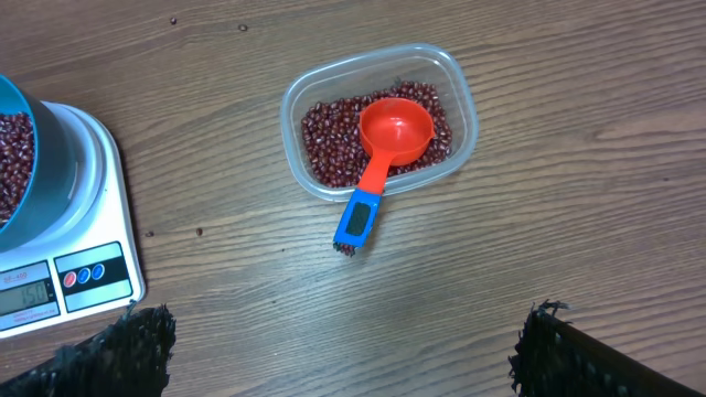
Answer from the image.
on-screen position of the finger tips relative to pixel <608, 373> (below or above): Above.
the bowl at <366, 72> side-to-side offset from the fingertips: Right by 1.3cm.
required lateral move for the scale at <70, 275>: Left.
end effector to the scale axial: 20.7cm.
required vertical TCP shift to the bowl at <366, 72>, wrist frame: Up by 4.0cm.
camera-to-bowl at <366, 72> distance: 31.7cm.
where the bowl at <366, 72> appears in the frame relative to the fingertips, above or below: Above.
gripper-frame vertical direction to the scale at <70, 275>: Down.
